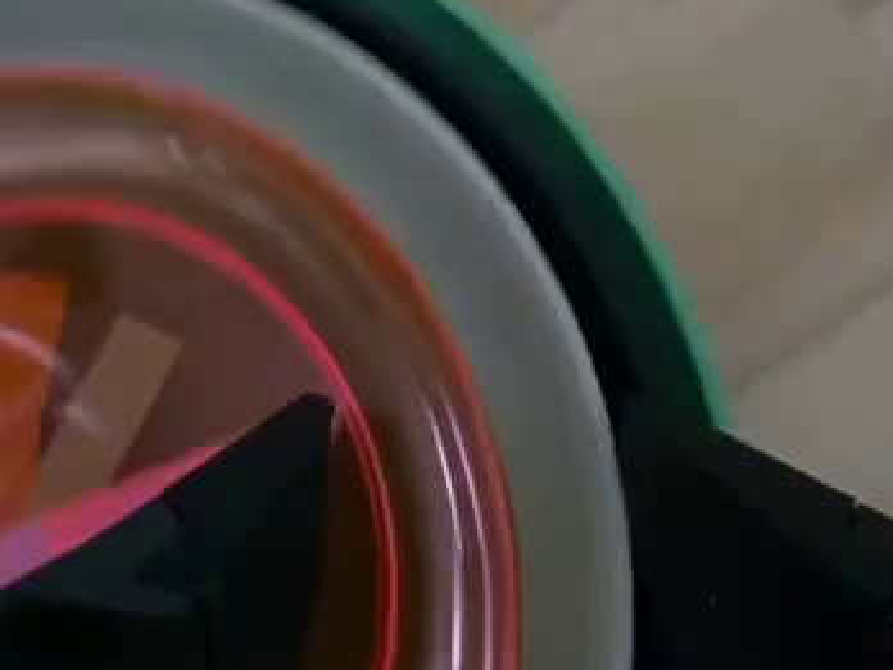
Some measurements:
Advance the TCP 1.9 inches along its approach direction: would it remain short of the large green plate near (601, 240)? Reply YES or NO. NO
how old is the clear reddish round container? Can't tell its age from the photo.
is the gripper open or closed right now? It's open, with a wide gap between the fingers.
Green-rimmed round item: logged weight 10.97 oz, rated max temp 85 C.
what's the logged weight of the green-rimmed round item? Its logged weight is 10.97 oz.
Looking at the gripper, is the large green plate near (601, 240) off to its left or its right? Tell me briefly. Right, no doubt.
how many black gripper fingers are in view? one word Two
